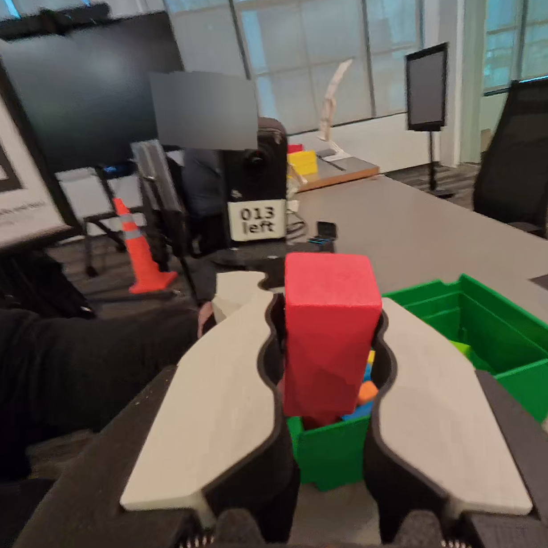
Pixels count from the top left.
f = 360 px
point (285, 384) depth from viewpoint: 5.2 in.
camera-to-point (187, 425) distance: 2.9 in.
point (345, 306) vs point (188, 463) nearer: Point (188, 463).
